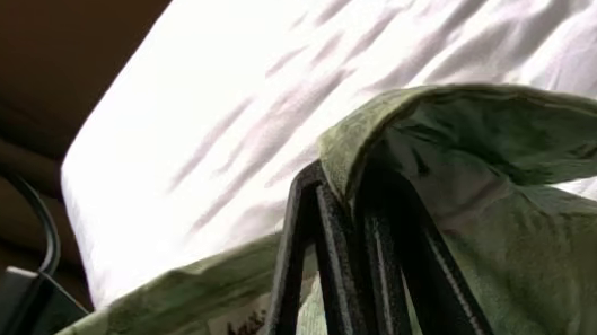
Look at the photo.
Is the surface at <366, 24> more than 50 in from where the picture was taken?
No
depth from camera for the surface at <26, 9>
In inches, please.
60
Is the surface at <28, 42> more remote from the camera than the surface at <108, 159>?
Yes
